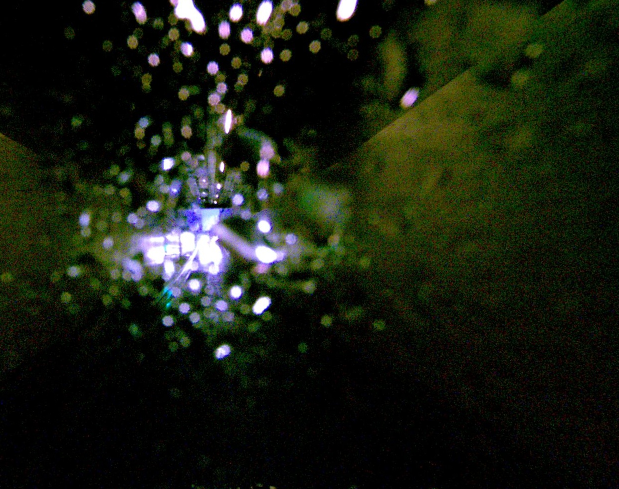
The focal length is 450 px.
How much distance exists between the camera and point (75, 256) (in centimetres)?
787

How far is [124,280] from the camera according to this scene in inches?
498

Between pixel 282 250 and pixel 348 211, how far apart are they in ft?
23.2

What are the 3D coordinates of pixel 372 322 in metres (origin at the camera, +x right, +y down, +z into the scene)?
(0.84, 1.07, 6.54)

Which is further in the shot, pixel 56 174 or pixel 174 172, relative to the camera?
pixel 174 172

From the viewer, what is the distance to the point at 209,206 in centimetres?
4492

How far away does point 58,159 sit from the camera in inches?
277

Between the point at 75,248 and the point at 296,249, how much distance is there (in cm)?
587

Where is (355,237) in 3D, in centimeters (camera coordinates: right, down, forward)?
(68, -11, 727)

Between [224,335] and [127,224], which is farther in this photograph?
[127,224]

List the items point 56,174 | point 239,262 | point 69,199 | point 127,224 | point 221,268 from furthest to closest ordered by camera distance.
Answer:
point 239,262
point 221,268
point 127,224
point 69,199
point 56,174

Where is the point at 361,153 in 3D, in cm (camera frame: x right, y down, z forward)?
(74, -133, 707)

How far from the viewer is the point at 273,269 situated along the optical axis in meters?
16.6

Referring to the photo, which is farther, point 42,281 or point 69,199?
point 69,199

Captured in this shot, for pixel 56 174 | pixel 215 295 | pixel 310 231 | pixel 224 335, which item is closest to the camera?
pixel 56 174

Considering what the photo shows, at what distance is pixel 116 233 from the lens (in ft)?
38.3

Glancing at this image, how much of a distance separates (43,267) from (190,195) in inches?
985

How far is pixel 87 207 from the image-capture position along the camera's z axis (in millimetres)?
8814

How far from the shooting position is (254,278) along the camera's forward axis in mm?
20736

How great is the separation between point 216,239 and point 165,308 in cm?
5422

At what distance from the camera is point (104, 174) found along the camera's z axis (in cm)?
1058

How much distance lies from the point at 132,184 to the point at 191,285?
566 cm

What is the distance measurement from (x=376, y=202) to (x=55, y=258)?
5.12m
